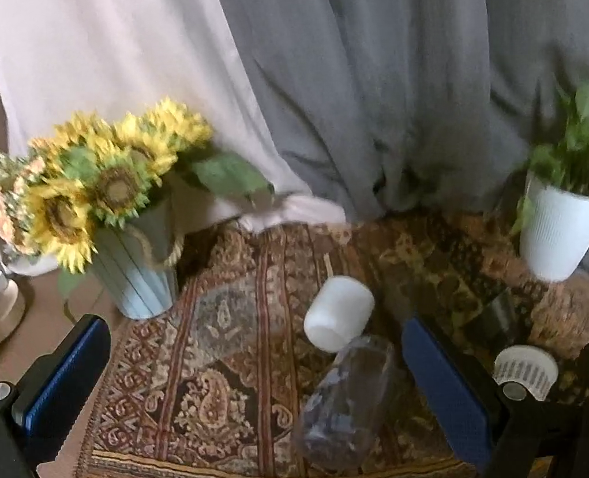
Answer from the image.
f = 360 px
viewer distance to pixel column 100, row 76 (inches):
15.9
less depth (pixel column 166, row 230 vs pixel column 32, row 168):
pixel column 32, row 168
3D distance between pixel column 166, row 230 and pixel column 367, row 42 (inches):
13.5
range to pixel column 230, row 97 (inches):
17.4
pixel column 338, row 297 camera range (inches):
15.2
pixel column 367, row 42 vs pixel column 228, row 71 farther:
pixel column 228, row 71
